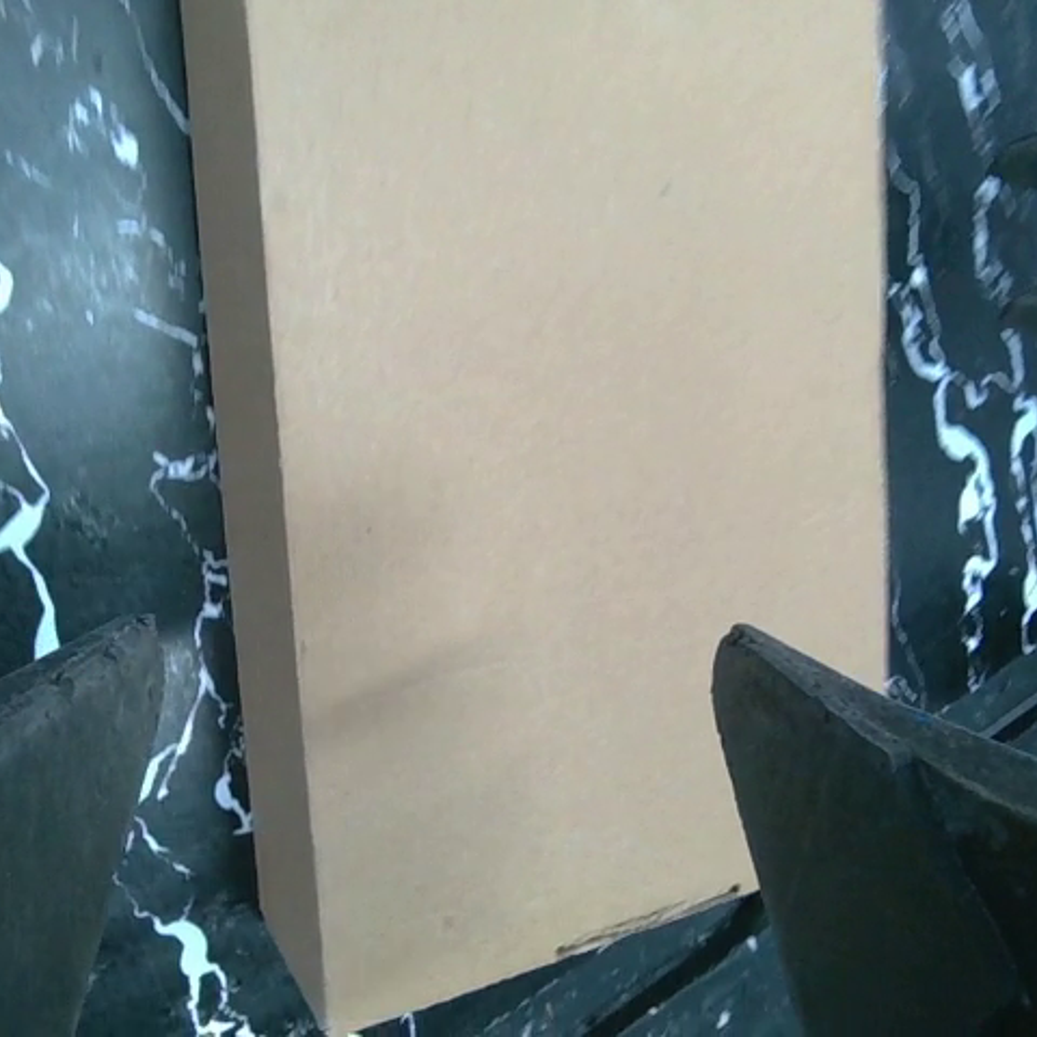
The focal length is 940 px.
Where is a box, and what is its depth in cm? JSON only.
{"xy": [539, 195], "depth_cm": 21.5}
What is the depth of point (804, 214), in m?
0.251
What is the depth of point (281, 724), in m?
0.215
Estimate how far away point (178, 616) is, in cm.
24.8
